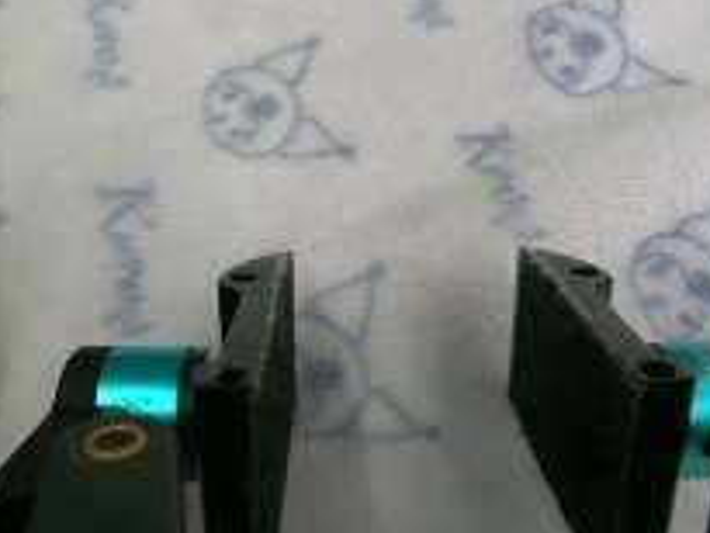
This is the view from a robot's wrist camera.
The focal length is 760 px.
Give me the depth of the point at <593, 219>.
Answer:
approximately 0.121 metres
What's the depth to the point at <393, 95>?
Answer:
approximately 0.133 metres
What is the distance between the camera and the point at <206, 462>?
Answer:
approximately 0.070 metres
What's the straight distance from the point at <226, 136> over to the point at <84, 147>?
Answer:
approximately 0.025 metres
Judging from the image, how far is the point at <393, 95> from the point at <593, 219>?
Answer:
approximately 0.040 metres
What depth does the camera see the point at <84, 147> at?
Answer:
approximately 0.129 metres
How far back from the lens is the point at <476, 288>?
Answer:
approximately 0.116 metres
